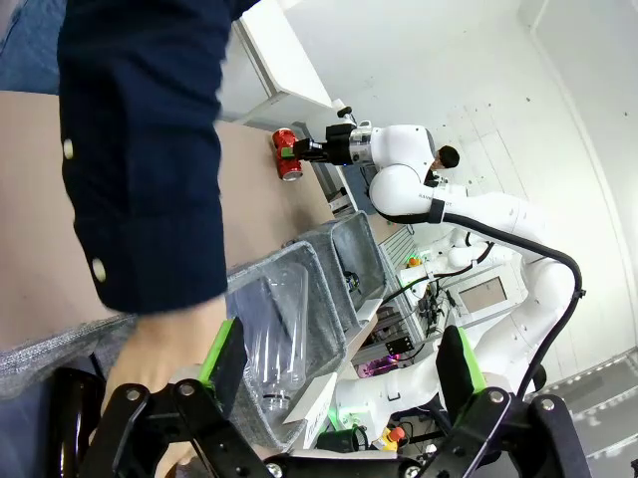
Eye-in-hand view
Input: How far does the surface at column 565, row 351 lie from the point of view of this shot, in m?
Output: Around 3.05 m
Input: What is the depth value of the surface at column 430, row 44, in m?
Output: Around 2.89 m
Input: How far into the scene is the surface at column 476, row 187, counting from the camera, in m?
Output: Around 3.15 m
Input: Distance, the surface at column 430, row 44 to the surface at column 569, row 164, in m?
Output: Around 1.73 m
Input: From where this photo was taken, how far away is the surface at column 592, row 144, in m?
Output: Around 2.63 m
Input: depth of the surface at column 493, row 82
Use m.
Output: Around 2.87 m
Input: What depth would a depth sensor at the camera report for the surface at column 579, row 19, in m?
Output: Around 2.18 m
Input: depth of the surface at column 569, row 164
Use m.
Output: Around 2.76 m
